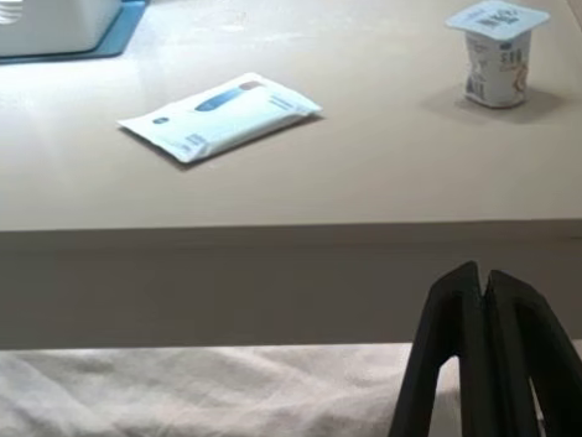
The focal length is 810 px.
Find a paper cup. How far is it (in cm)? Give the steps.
Position in the image: (497, 57)
Opposite edges: (496, 107), (498, 41)
Span in pixels = √((498 - 496)² + (107 - 41)²) = 66 px
Actual span ≈ 4.9 cm
Distance from the camera = focal length · actual span / span in pixels = 810 · 4.9 / 66 = 60.1 cm
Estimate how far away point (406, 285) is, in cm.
52.3
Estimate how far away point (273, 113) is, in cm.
60.4
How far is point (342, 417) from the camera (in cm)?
79.0
